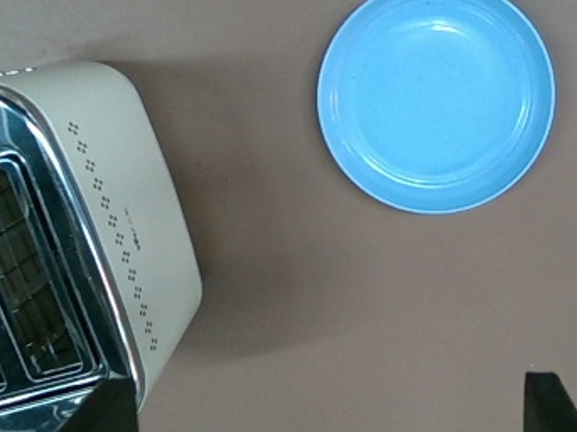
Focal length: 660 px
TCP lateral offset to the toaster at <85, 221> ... 17.0 cm left
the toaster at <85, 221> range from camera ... 40.3 cm
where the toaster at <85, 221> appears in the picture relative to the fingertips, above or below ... above
